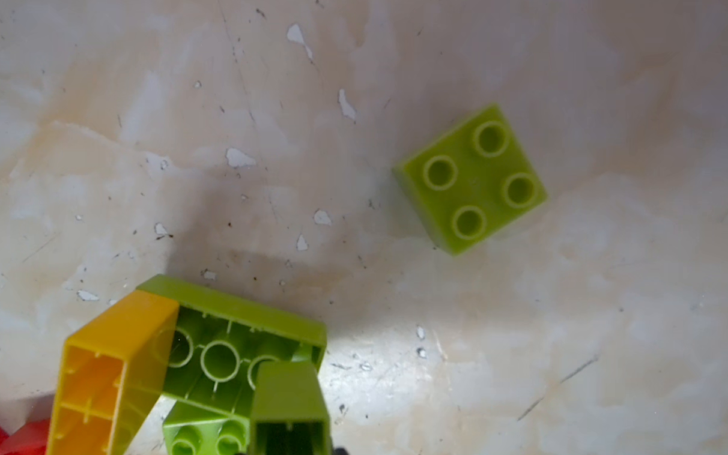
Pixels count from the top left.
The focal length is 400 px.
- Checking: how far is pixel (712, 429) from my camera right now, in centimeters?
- The depth is 16.7 cm.
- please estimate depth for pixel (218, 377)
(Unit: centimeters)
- Roughly 11.5 cm from the viewpoint.
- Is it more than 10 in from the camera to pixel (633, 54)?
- Nope.
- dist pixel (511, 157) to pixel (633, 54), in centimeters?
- ~5.7 cm
